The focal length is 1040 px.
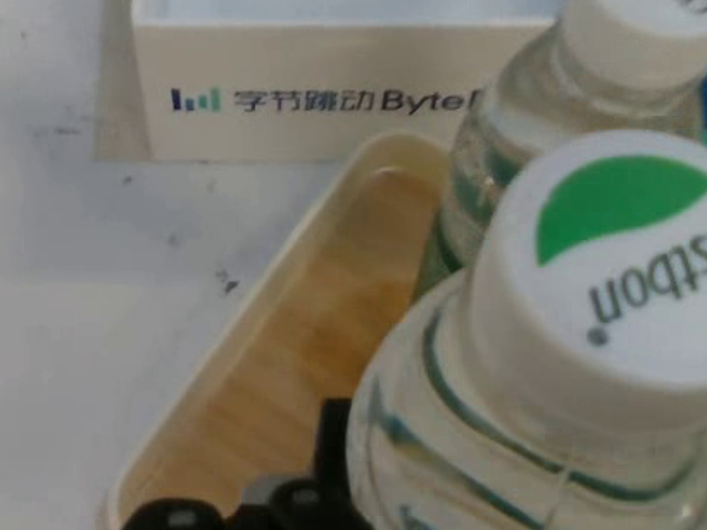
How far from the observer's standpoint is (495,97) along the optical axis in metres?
0.25

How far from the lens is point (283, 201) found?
0.40 metres

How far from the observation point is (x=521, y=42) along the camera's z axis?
1.161 ft

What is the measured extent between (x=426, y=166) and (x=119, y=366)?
0.452 feet

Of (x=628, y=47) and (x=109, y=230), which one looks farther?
(x=109, y=230)

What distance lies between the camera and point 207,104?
37.4 centimetres

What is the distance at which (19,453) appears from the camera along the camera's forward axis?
34.7cm

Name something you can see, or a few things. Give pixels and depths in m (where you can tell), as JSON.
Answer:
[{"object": "held bottle", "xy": [606, 370]}, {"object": "tray", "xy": [261, 370], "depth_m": 0.365}]

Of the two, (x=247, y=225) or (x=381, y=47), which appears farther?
(x=247, y=225)

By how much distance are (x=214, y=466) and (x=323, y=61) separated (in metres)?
0.14

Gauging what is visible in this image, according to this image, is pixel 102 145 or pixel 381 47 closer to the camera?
pixel 381 47

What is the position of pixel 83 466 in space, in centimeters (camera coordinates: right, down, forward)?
(-9.1, 6.8, 34.7)

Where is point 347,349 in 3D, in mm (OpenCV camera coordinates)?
(-2, 30, 371)

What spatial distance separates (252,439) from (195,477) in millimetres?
23

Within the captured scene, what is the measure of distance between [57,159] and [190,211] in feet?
0.19

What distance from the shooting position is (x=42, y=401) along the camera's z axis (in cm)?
35.7

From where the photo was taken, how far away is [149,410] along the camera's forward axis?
0.36 metres

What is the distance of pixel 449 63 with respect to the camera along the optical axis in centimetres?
36.1
